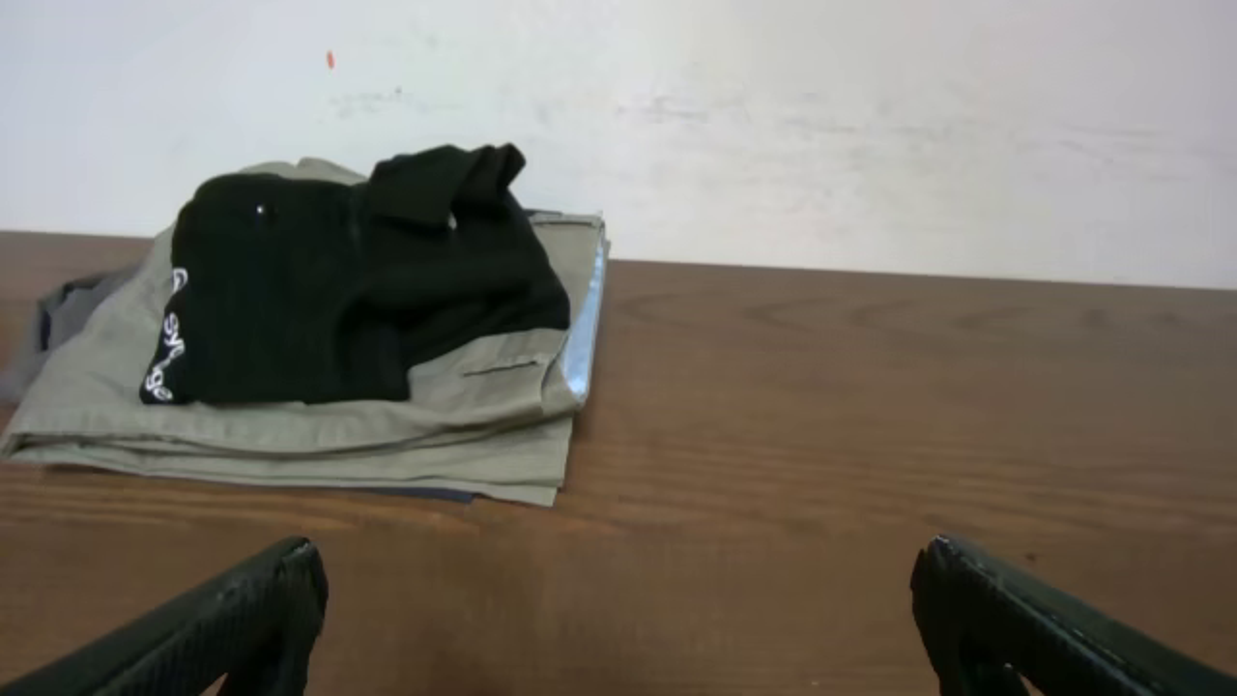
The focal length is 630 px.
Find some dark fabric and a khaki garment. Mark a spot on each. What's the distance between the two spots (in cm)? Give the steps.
Dark fabric: at (341, 281), depth ≈ 33.7 cm
Khaki garment: at (453, 437), depth ≈ 32.1 cm
Difference across the image ≈ 10.4 cm
Depth difference = 33.7 - 32.1 = 1.6 cm
Total distance = sqrt(difference across the image^2 + depth difference^2) = sqrt(10.4^2 + 1.6^2) = 10.5 cm
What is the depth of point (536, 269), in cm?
37.4
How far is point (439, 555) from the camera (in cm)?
29.7
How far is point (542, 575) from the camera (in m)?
0.294
